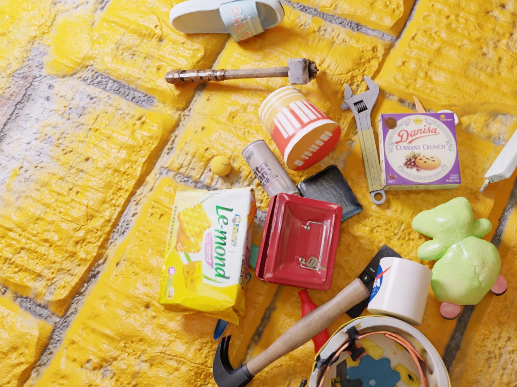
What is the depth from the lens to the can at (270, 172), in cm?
95.0
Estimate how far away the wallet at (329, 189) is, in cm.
94.8
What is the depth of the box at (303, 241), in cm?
86.7
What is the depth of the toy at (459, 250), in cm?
87.6
